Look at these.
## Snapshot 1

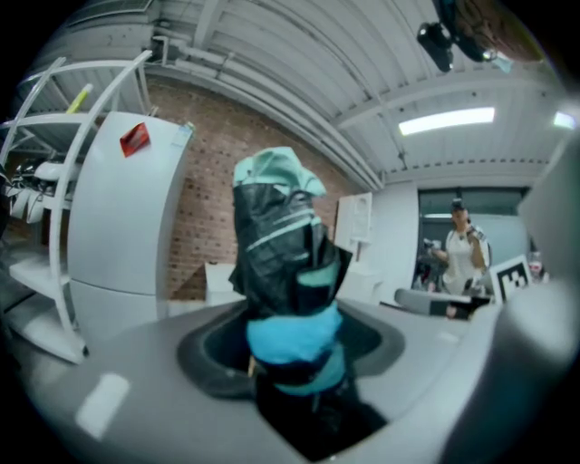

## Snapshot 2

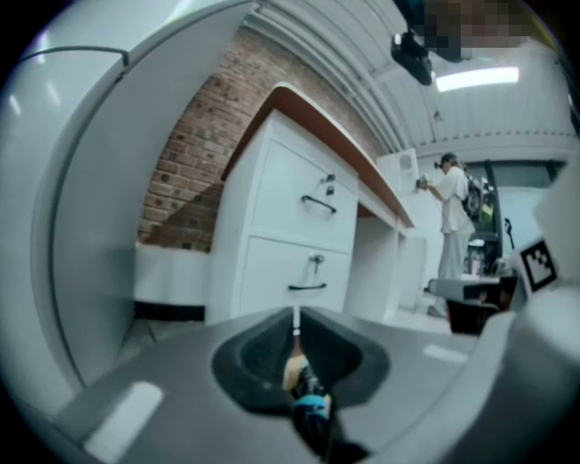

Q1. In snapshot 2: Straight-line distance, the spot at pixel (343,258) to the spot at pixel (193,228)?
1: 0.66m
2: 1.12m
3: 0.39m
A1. 1: 0.66m

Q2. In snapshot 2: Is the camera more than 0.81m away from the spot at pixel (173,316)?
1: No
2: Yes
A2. 1: No

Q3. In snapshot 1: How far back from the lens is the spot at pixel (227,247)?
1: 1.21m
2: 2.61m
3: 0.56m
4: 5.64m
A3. 1: 1.21m

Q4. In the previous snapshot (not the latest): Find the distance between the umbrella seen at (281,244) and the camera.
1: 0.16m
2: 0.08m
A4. 2: 0.08m

